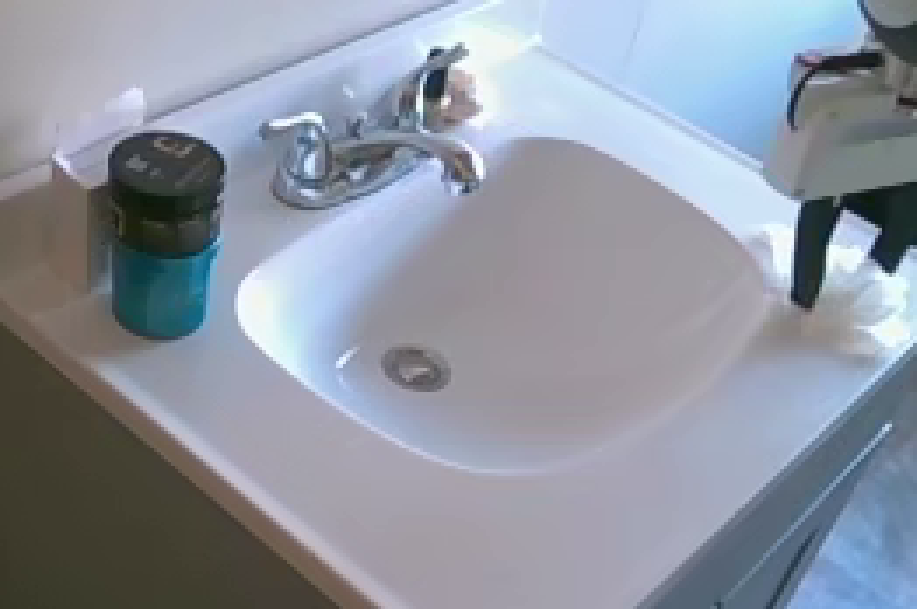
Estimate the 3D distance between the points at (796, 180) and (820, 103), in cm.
5.2
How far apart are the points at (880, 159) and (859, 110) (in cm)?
5.2
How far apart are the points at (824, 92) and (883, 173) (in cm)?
8.9
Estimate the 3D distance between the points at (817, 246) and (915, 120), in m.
0.10
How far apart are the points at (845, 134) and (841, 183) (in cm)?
3.6
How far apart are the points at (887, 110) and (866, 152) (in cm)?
3.0
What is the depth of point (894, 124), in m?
0.93
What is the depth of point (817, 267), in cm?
97.8
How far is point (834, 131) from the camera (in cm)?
90.1
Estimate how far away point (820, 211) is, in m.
0.95
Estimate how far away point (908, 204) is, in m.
1.00
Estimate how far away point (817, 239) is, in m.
0.96
